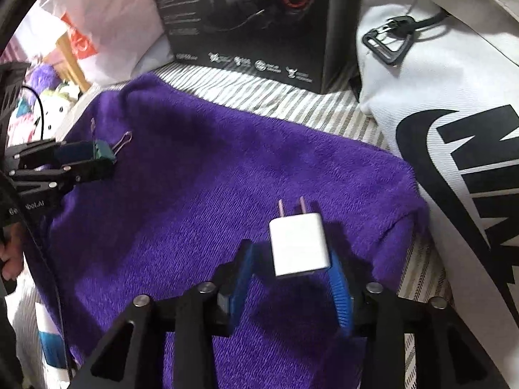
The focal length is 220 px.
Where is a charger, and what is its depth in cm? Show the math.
Location: (296, 236)
Edge pixels: (270, 240), (324, 232)
Size in pixels = sqrt((324 - 270)^2 + (240 - 232)^2) = 55 px
True size: about 2.6 cm
Distance = focal length * true size / size in pixels = 220 * 2.6 / 55 = 10.4 cm
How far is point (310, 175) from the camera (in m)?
0.13
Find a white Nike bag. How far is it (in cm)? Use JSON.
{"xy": [456, 137], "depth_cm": 7.9}
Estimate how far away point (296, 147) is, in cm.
12.8
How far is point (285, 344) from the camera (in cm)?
10.1
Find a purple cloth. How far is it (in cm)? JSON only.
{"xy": [203, 173], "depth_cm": 15.0}
